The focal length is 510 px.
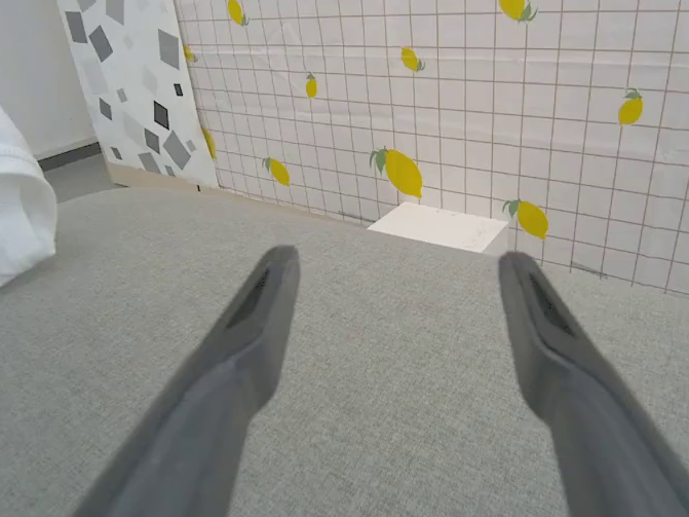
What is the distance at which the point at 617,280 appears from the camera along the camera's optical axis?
0.787 metres

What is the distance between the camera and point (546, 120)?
0.739 metres

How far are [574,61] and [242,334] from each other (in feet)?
2.428

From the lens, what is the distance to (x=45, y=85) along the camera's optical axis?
68.11 inches

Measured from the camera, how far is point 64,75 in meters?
1.765

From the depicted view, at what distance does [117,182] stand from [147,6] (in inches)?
24.32

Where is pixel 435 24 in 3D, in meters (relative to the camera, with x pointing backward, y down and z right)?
(-0.774, -0.374, 0.146)

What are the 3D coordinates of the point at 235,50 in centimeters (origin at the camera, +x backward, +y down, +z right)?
(-105.9, -44.1, -23.1)

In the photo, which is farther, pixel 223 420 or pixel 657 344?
pixel 657 344

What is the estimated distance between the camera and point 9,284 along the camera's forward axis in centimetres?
40.3

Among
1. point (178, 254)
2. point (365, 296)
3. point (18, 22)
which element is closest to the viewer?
point (365, 296)

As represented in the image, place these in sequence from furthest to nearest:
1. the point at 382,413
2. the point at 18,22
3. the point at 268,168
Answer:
the point at 18,22 > the point at 268,168 > the point at 382,413

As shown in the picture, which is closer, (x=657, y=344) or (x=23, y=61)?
(x=657, y=344)

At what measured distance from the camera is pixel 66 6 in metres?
1.334

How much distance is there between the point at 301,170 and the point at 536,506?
3.209 feet

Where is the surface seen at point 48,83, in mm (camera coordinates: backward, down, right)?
(-1733, -596, -1007)

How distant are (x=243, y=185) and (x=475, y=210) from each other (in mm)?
609

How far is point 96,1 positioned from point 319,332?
4.334 ft

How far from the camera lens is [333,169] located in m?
1.054

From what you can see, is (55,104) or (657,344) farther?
(55,104)

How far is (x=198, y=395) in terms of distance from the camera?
78mm

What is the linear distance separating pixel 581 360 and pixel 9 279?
16.19 inches

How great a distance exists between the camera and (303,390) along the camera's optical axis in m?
0.256
